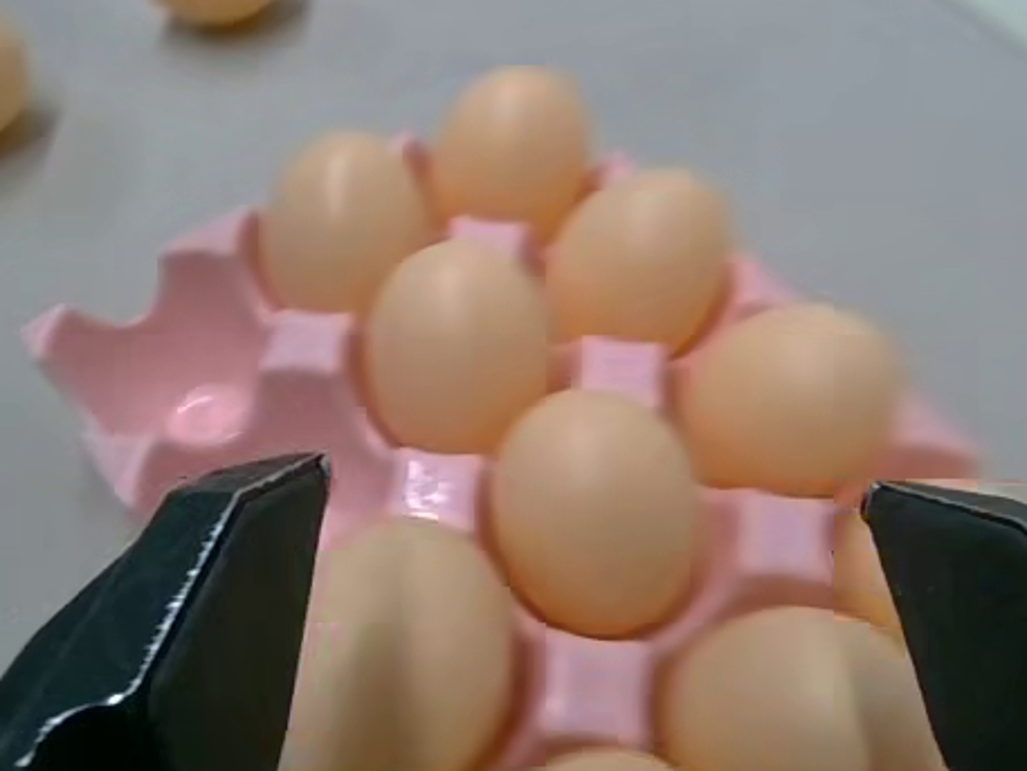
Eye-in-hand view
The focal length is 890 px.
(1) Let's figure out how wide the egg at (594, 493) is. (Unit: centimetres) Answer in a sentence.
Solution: To fit around the egg at (594, 493), the fingers should spread 3.8 centimetres.
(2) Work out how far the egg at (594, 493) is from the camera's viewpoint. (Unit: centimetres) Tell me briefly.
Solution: The camera depth at the egg at (594, 493) is 15.4 centimetres.
